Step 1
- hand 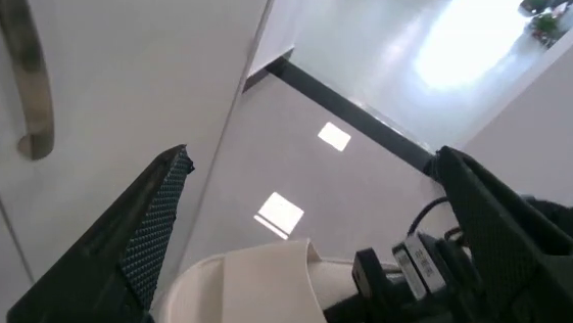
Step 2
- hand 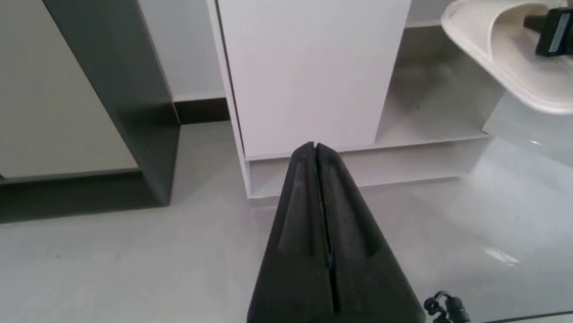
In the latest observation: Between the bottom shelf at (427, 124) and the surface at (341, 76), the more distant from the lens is the bottom shelf at (427, 124).
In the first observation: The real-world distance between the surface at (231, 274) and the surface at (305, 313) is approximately 6.7 centimetres.
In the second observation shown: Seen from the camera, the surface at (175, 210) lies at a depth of 69.8 centimetres.
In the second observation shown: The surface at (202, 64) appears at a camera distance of 75.7 centimetres.
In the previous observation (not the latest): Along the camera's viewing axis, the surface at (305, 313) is 25.1 centimetres out.
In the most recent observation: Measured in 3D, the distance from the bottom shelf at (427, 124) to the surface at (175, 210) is 53.9 centimetres.
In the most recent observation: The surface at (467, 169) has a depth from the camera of 71.6 centimetres.
